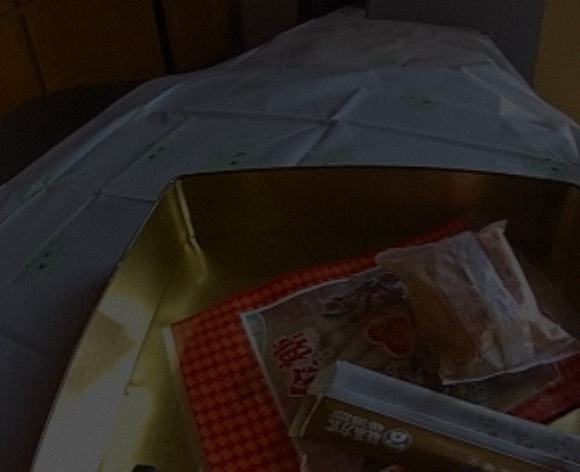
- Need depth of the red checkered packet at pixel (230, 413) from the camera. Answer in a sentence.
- I'd estimate 225 millimeters.
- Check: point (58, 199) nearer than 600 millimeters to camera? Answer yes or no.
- Yes
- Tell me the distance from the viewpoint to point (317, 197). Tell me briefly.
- Close to 320 millimeters.
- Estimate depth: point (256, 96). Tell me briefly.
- Close to 547 millimeters.
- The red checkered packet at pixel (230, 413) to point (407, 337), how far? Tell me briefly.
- Around 95 millimeters, point to point.
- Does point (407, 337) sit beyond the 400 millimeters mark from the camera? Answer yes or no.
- No
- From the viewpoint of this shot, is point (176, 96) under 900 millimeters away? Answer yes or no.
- Yes
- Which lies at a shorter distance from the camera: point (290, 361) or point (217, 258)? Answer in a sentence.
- Pretty sure it's point (290, 361).
